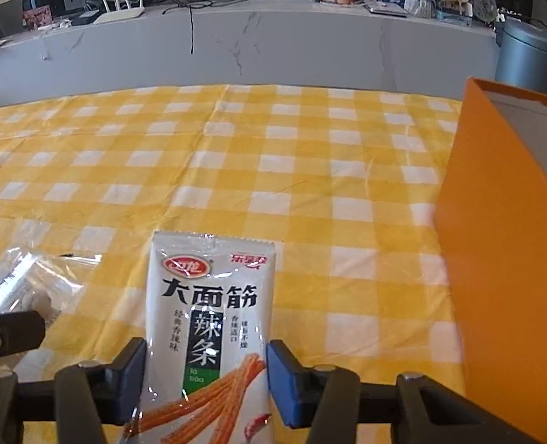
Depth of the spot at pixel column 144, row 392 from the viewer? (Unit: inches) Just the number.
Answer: 4.9
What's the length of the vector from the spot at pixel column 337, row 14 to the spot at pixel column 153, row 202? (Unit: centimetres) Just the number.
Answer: 125.8
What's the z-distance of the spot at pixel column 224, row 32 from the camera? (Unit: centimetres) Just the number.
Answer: 135.6
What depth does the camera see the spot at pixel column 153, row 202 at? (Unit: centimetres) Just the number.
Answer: 31.4
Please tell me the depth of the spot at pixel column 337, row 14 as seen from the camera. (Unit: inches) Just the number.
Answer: 50.8
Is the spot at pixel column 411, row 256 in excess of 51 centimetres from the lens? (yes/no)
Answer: No
